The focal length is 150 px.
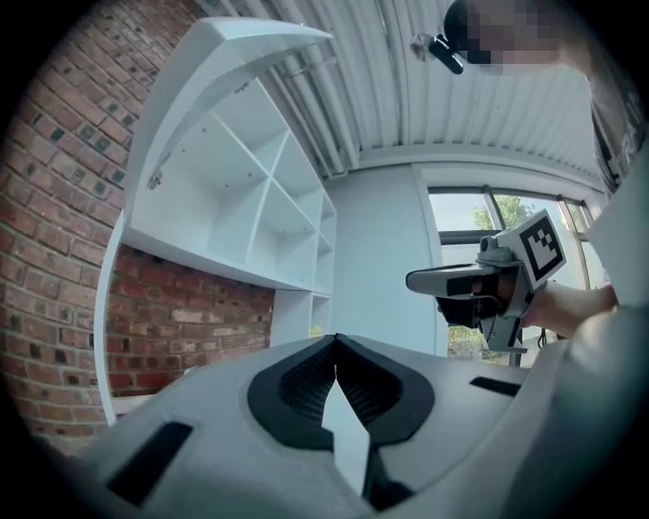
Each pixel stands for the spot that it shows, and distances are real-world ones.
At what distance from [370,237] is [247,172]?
115.7cm

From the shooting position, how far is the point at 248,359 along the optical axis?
7.2cm

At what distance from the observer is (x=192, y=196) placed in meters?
0.40

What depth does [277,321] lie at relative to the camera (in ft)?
2.48

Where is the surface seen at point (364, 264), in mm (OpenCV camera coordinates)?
(303, 46, 1342)

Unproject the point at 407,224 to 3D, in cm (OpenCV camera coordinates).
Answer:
(70.7, -31.8, 131.5)

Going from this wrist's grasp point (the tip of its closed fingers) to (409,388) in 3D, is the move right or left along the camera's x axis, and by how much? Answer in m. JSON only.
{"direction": "right", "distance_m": 0.023}

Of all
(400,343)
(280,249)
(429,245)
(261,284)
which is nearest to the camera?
(261,284)

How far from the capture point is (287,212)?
66.8 centimetres

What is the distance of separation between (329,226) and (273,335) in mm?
825

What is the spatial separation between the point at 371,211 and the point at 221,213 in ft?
4.29

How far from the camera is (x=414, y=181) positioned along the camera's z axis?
55.55 inches

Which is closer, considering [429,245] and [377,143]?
[429,245]

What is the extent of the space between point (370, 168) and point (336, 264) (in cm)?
120.9

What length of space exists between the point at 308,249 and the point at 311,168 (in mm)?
458

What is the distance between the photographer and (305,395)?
0.07 meters

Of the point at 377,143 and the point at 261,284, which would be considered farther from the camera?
the point at 377,143

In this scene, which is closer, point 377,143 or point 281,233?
point 281,233

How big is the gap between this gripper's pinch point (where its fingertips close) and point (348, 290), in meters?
1.24

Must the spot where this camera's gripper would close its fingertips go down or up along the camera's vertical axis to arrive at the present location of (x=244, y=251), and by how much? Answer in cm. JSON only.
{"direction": "up", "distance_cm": 7.2}

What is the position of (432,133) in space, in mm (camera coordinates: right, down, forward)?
(1105, -1366, 1200)

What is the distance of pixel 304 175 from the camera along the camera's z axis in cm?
82.5

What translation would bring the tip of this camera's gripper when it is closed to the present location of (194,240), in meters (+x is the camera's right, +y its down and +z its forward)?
(-0.476, -0.116, 0.315)

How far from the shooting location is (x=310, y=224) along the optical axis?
771mm

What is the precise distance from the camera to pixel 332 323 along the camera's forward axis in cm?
127.9

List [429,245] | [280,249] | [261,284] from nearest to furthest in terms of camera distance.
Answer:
[261,284] → [280,249] → [429,245]

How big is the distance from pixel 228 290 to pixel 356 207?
135.8 cm
